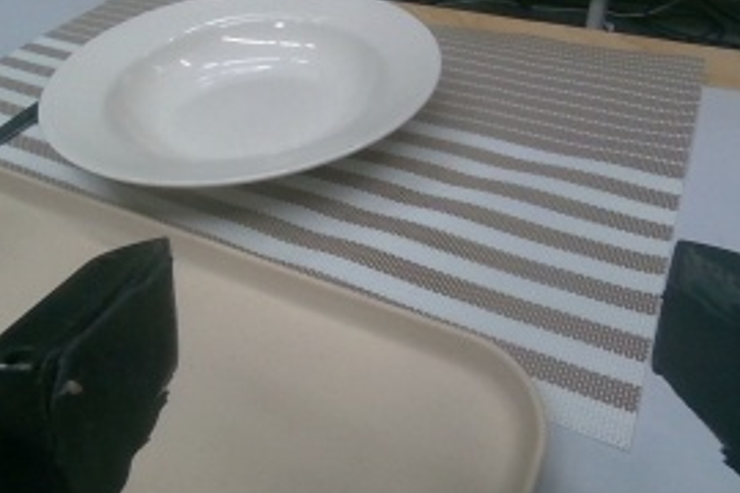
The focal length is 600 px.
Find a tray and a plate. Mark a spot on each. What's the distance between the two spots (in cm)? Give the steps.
Tray: at (341, 453), depth: about 19.3 cm
Plate: at (245, 83), depth: about 36.4 cm
Offset across the image: about 17.6 cm
Depth offset = 36.4 - 19.3 = 17.1 cm
Straight-line distance = sqrt(offset across the image^2 + depth offset^2) = sqrt(17.6^2 + 17.1^2) = 24.5 cm
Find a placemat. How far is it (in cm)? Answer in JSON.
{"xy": [491, 220], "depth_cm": 27.0}
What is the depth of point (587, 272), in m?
0.245
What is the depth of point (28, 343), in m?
0.064
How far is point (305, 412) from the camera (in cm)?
20.4
